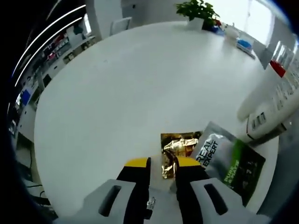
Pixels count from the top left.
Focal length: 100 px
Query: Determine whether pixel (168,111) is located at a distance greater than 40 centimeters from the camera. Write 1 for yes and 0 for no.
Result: 0
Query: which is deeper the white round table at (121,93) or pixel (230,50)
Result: pixel (230,50)
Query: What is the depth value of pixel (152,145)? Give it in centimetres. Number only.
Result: 13.5
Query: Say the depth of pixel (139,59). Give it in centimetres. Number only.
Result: 25.9
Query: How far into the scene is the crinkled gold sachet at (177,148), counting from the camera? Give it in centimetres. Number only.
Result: 13.1
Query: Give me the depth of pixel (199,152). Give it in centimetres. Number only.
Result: 12.4
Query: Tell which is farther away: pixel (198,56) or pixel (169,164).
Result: pixel (198,56)
